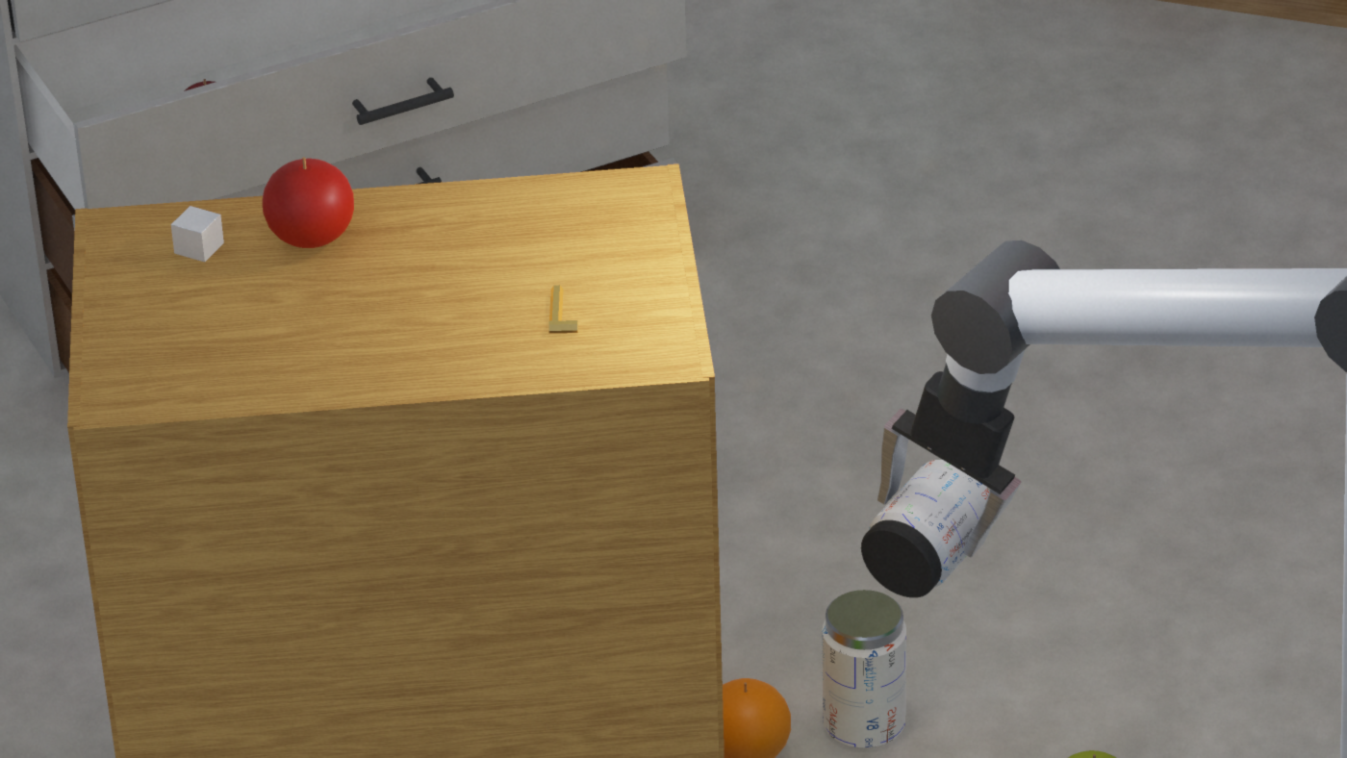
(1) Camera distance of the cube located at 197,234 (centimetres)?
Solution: 335 cm
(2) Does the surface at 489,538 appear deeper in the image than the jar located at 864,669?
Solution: No
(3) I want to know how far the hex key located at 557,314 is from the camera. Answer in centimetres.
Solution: 328 cm
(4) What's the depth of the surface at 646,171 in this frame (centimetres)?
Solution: 345 cm
